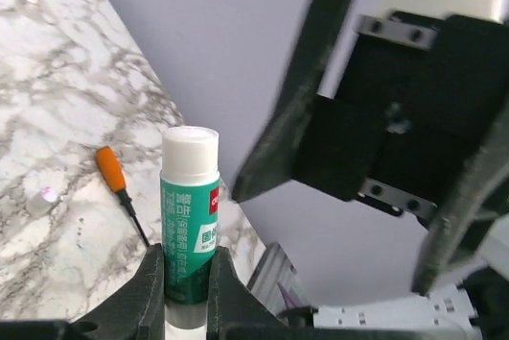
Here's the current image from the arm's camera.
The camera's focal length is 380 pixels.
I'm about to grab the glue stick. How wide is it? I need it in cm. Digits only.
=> 1.8
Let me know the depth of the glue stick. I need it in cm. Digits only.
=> 12.1
